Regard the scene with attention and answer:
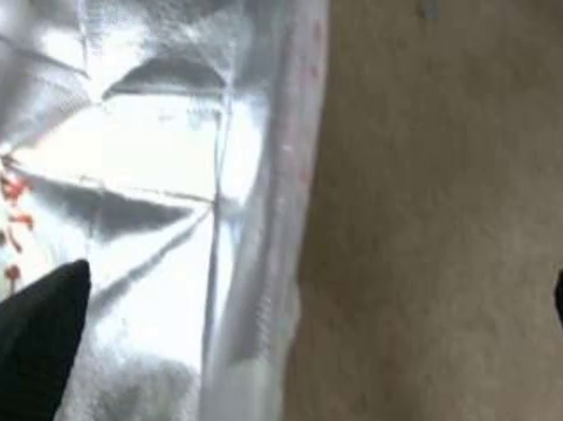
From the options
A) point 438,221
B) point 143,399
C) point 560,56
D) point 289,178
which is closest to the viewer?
point 289,178

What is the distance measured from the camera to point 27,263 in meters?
0.42

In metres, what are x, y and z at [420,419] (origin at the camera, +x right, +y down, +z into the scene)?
(0.106, 0.121, 0.430)

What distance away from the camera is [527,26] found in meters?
0.70

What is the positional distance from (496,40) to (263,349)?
60.6 centimetres

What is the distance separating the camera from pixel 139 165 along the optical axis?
0.46m

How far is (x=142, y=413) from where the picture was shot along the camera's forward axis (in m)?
0.39

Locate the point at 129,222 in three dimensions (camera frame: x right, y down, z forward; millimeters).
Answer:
(-122, 8, 453)

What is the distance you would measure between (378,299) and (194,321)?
153 mm

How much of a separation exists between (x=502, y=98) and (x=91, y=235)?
1.463 ft

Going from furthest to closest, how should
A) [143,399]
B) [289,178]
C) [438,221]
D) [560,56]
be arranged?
1. [560,56]
2. [438,221]
3. [143,399]
4. [289,178]

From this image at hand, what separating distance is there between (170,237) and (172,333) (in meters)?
0.06

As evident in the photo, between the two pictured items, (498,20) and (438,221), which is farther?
(498,20)

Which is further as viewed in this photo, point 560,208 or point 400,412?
point 560,208

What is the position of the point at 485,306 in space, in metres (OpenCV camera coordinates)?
(0.177, 0.064, 0.493)

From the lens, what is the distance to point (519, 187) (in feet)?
1.87

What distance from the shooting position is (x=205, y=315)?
0.43 meters

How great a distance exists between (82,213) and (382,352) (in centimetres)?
25.3

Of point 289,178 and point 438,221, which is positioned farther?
point 438,221

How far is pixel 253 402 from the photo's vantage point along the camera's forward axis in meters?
0.15

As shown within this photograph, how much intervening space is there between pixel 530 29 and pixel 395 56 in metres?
0.20

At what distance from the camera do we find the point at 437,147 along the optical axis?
572mm

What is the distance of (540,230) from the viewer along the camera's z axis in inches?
21.61
